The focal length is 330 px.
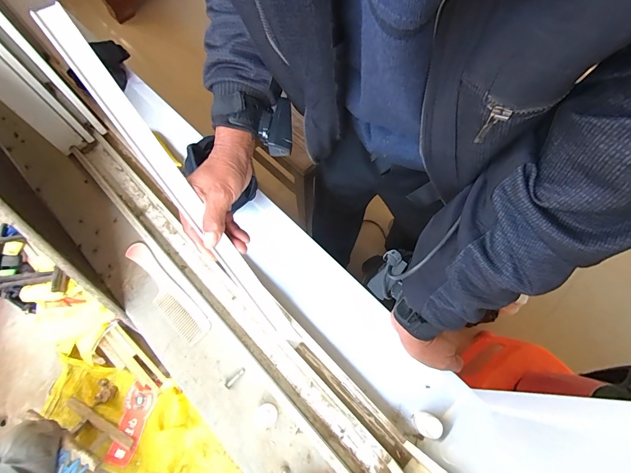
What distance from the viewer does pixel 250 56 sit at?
374 mm

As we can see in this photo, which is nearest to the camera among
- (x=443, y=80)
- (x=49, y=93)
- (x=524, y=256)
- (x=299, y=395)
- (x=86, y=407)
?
(x=443, y=80)

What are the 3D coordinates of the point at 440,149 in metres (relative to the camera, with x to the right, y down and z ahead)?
(0.112, -0.077, 0.290)

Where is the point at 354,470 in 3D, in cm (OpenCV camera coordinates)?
(5.0, 30.1, 41.9)

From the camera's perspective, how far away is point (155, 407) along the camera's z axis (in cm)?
115.6

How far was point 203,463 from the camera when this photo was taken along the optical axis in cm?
108.5

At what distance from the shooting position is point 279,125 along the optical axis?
415mm

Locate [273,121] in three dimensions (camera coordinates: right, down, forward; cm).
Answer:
(-5.3, -14.6, 41.4)

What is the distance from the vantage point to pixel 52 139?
1.955ft

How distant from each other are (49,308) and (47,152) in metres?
0.831

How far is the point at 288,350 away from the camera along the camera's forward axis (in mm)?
463

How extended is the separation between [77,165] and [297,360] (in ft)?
1.869

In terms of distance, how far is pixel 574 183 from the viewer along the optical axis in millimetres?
216

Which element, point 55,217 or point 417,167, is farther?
point 55,217

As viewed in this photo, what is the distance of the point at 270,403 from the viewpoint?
1.503ft

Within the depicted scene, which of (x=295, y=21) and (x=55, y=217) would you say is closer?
(x=295, y=21)

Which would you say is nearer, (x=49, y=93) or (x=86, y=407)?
(x=49, y=93)

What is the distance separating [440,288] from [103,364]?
136.8 cm

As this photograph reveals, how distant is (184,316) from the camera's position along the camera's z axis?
20.28 inches

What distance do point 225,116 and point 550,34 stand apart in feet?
1.050

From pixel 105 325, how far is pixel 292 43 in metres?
1.307

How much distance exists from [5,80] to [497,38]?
0.691 metres

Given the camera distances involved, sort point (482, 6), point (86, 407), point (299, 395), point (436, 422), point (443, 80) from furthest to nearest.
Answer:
1. point (86, 407)
2. point (299, 395)
3. point (436, 422)
4. point (443, 80)
5. point (482, 6)
